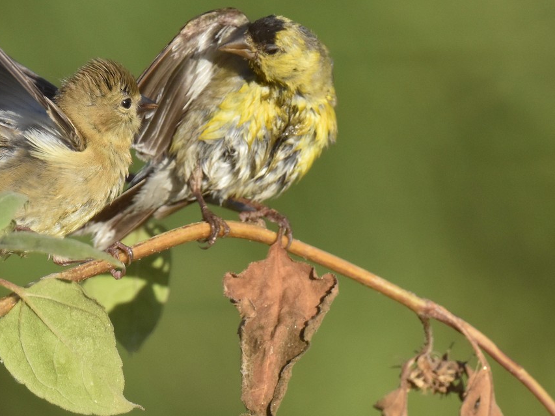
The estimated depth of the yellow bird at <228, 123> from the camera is 34 cm.
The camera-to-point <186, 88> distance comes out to 36 cm.
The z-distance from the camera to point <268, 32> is 34 cm.
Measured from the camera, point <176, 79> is 36 cm away.
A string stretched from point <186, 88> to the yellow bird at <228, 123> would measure 2 cm.
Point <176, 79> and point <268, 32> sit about 3 cm from each other.
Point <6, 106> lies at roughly 26 cm from the camera.
